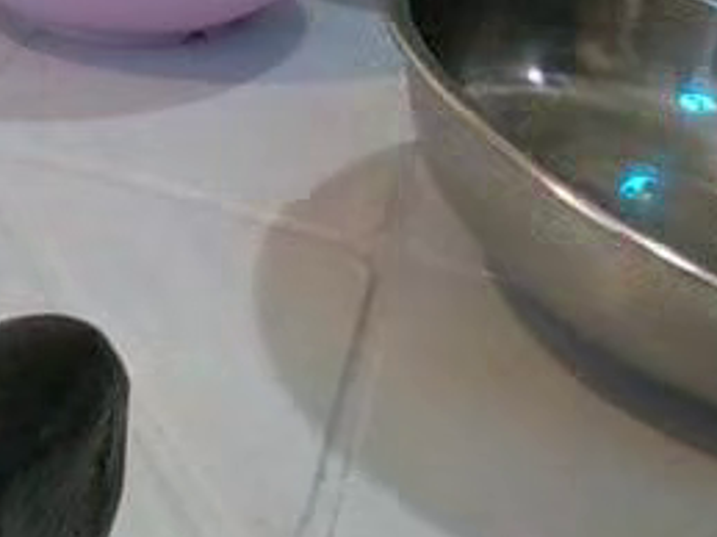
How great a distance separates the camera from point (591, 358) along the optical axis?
8.50 inches

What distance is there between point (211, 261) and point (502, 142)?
77mm

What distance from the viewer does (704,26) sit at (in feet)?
0.922

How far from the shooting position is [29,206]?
24.1 cm

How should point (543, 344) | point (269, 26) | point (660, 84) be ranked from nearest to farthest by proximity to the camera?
point (543, 344), point (660, 84), point (269, 26)

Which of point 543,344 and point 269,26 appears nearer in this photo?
point 543,344

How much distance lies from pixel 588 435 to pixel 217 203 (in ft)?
0.321

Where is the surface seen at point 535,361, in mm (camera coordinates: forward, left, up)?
(214, -34, -18)

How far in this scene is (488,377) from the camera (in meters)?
0.208

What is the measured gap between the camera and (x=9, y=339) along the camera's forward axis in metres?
0.090

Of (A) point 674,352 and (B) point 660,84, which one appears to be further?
(B) point 660,84

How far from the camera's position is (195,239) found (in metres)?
0.236

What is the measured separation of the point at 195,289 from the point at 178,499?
57 mm

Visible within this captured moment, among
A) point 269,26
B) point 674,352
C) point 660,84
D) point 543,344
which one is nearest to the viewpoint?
point 674,352

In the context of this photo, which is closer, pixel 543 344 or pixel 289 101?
pixel 543 344

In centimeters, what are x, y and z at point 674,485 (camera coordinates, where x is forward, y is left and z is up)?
(18.9, -5.4, -3.7)

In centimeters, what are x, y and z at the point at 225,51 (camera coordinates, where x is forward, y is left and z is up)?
(31.5, 3.6, 5.9)

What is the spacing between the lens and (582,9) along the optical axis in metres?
0.279

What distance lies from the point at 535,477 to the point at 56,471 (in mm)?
120

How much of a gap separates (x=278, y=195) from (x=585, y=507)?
10.6 centimetres

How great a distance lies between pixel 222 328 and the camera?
21.2cm

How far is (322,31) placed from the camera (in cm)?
33.2

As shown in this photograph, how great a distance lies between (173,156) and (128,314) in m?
0.062
